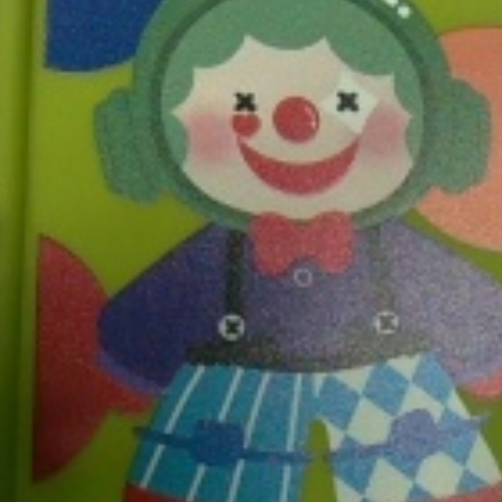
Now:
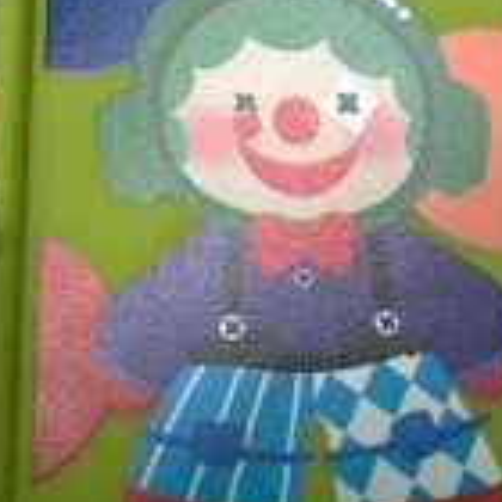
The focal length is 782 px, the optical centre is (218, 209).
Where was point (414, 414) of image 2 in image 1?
moved
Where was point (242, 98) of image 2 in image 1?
moved
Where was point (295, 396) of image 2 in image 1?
moved
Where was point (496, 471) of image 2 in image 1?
moved
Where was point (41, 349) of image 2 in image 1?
moved
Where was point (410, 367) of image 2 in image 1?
moved
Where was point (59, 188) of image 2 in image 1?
moved
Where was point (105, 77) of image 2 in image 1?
moved
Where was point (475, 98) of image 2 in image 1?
moved
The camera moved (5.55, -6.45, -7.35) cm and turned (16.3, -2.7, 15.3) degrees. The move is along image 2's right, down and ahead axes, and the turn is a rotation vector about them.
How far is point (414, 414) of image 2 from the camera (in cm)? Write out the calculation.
Same point in image 1: it moved, so can't triangulate
Depth ≈ 8.2 cm
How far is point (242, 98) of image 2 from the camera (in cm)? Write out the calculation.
Same point in image 1: it moved, so can't triangulate
Depth ≈ 9.1 cm
